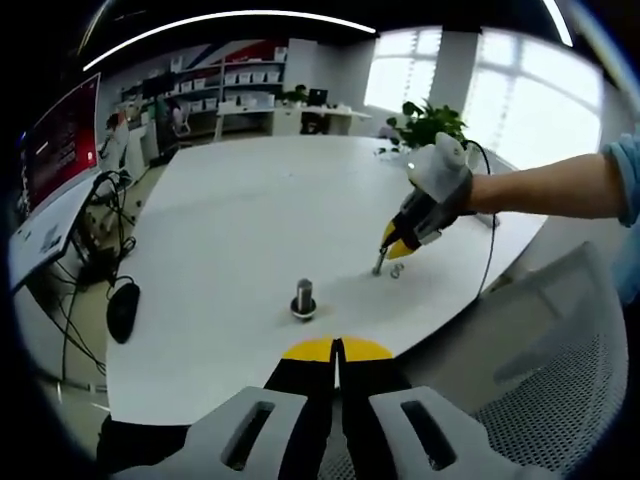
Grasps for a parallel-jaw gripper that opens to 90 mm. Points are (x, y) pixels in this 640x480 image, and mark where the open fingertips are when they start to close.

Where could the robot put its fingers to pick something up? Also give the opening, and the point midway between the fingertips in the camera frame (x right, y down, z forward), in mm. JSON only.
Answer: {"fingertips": [[286, 308], [321, 289]], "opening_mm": 57, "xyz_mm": [-37, 74, 277]}

